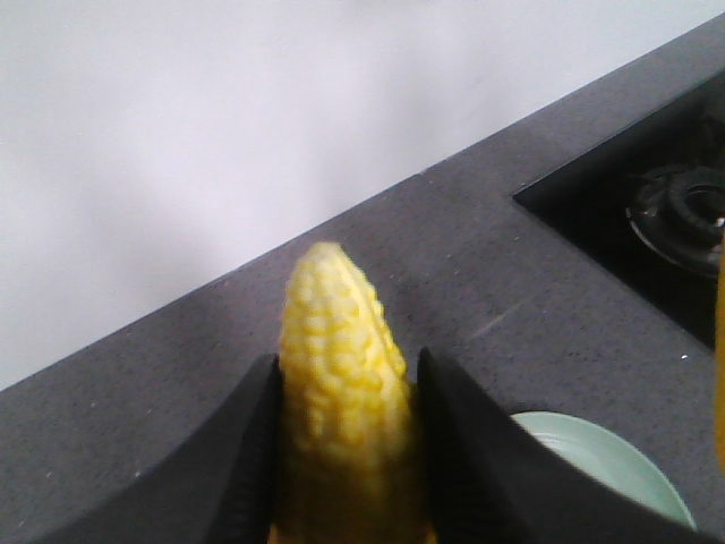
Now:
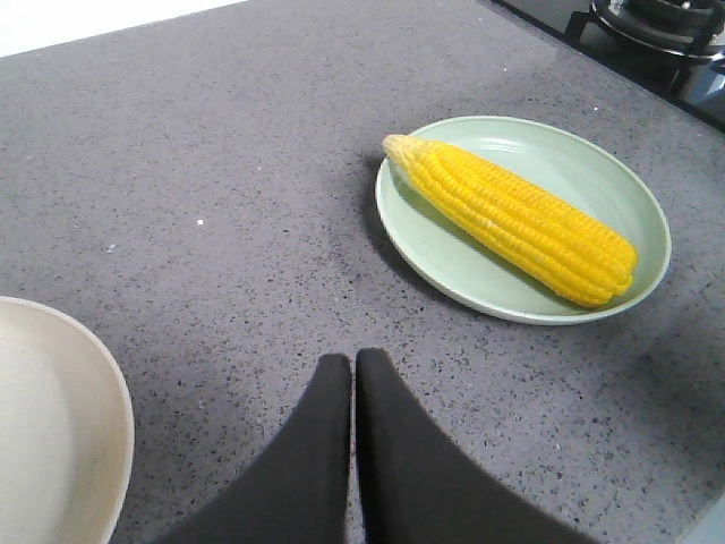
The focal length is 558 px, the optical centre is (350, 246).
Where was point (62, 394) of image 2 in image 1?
out of view
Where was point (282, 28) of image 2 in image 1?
hidden
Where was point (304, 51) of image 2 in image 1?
hidden
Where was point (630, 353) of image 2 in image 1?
out of view
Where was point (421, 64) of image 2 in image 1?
[460, 314]
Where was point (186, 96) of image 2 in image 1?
hidden
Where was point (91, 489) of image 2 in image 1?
out of view
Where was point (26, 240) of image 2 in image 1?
out of view
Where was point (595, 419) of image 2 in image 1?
out of view
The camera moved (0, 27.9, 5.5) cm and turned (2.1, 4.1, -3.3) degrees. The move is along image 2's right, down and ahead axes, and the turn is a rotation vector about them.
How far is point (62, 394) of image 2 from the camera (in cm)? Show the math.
Same point in image 1: out of view, so can't triangulate
Estimated depth ≈ 28.4 cm
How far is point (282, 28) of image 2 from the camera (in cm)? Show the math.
Same point in image 1: hidden, so can't triangulate
Estimated depth ≈ 57.6 cm
